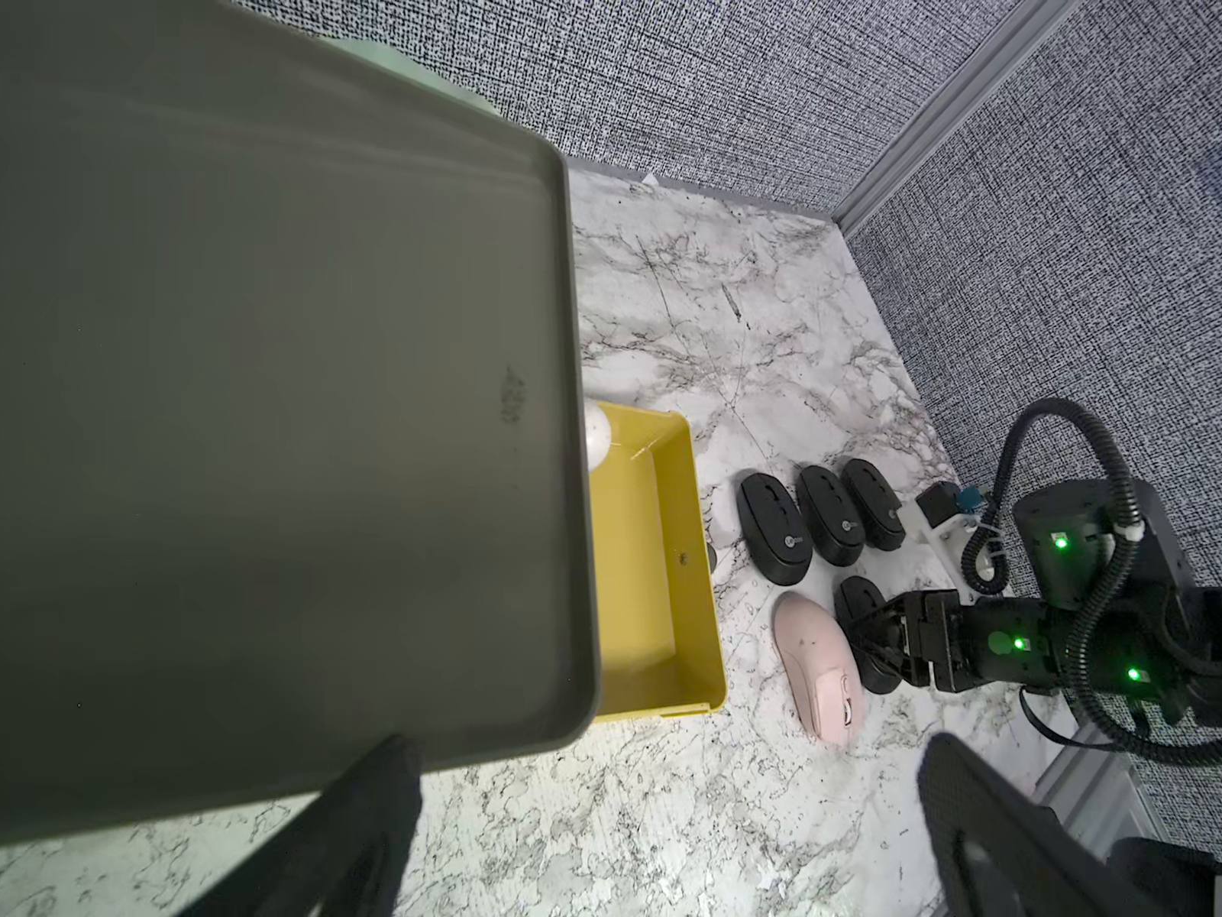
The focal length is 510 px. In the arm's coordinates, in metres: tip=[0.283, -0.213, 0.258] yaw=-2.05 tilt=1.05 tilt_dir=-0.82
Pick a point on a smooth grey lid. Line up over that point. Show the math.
Smooth grey lid: at (250, 517)
Going straight down, the gripper lands at: (573, 753)
Error right in the picture: about -0.079 m
Error up in the picture: about 0.042 m
Picture right, in the arm's axes = (cos(yaw), sin(yaw)) = (cos(-2.05), sin(-2.05)) = (-0.461, -0.887)
Picture up, in the arm's axes = (-sin(yaw), cos(yaw)) = (0.887, -0.461)
Move = error right * picture right + error up * picture up = -0.079 * (-0.461, -0.887) + 0.042 * (0.887, -0.461) = (0.074, 0.051) m
New position = tip + move = (0.283, -0.213) + (0.074, 0.051) = (0.357, -0.162) m
Length of the move = sqrt(0.074^2 + 0.051^2) = 0.090 m
Lined up already (within 0.02 m)? 0.090 >= 0.02, so no
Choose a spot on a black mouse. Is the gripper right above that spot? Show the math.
Black mouse: at (775, 533)
Going straight down, the gripper lands at: (573, 753)
Error right in the picture: about 0.240 m
Error up in the picture: about 0.158 m
Picture right, in the arm's axes = (cos(yaw), sin(yaw)) = (cos(-2.05), sin(-2.05)) = (-0.461, -0.887)
Picture up, in the arm's axes = (-sin(yaw), cos(yaw)) = (0.887, -0.461)
Move = error right * picture right + error up * picture up = 0.240 * (-0.461, -0.887) + 0.158 * (0.887, -0.461) = (0.030, -0.286) m
New position = tip + move = (0.283, -0.213) + (0.030, -0.286) = (0.313, -0.499) m
Length of the move = sqrt(0.030^2 + (-0.286)^2) = 0.288 m
Lined up (within 0.02 m)? 0.288 >= 0.02, so no
